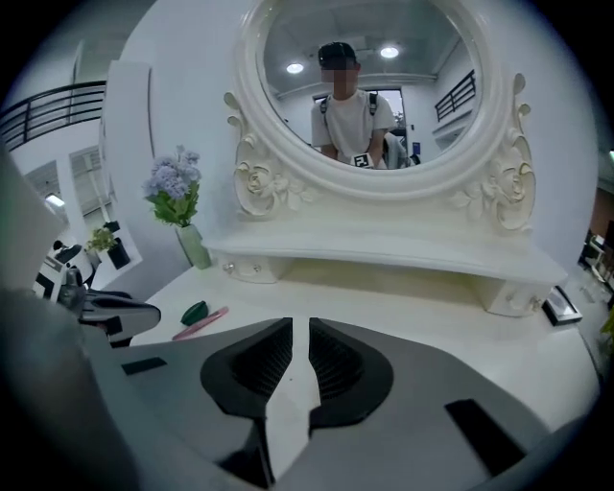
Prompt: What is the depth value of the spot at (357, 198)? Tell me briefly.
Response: I'd say 240 millimetres.

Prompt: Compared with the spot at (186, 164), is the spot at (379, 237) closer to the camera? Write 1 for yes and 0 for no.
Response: 1

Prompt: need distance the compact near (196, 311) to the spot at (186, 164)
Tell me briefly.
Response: They're about 298 millimetres apart.

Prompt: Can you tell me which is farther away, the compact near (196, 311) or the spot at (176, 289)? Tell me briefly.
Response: The spot at (176, 289) lies farther out.

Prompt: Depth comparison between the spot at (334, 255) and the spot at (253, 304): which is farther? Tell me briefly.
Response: the spot at (253, 304)

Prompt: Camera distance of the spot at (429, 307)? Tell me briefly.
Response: Maybe 173 millimetres.

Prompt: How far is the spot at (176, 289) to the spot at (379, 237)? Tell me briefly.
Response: Straight line: 462 millimetres.

